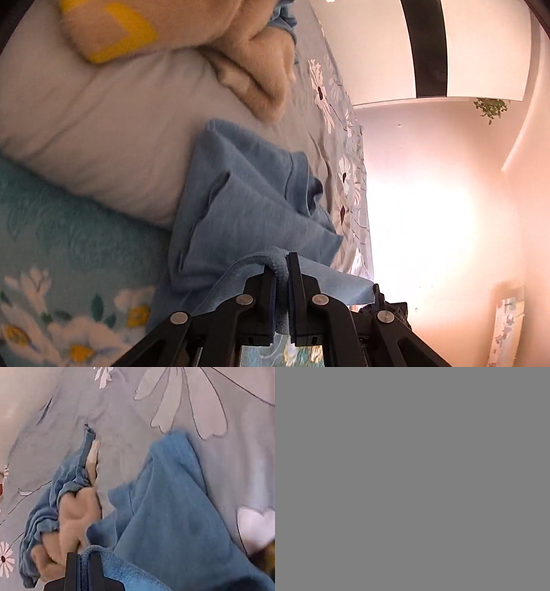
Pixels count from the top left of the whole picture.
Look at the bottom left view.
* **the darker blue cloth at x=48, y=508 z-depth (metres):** 0.566
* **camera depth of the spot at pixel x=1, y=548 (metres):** 0.953
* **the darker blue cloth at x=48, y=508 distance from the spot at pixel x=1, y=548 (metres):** 0.588
